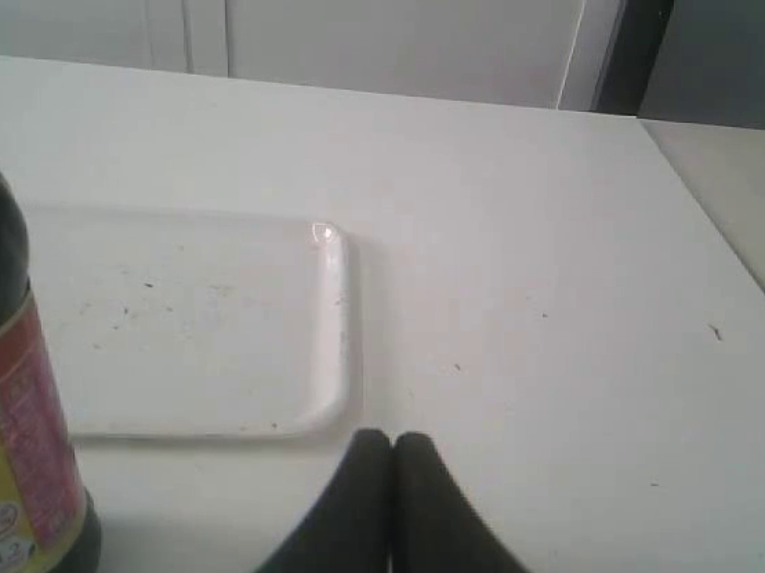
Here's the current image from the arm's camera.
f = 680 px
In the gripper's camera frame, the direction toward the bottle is down.
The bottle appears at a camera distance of two hundred three millimetres.
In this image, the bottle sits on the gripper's left.
